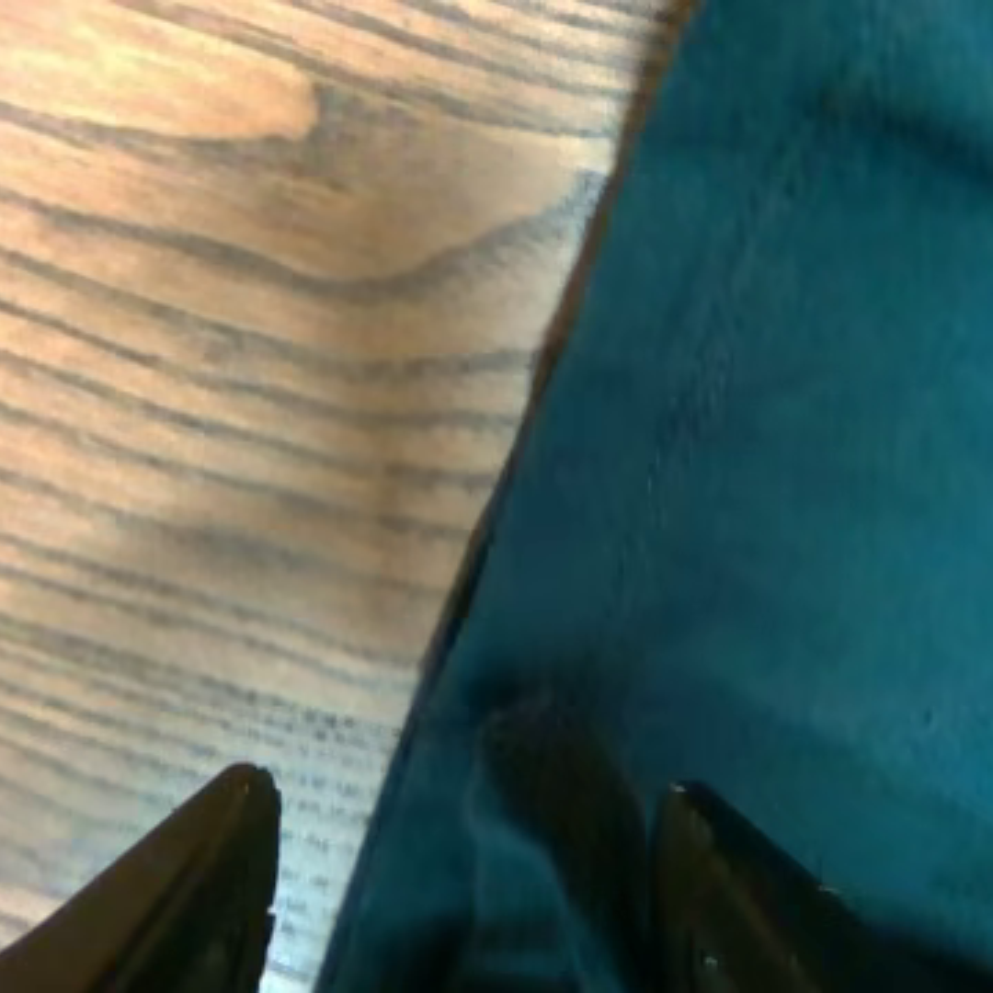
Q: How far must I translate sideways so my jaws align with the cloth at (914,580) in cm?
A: right by 6
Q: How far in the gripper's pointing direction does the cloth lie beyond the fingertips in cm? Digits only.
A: 3
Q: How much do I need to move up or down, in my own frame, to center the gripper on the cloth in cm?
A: up by 1
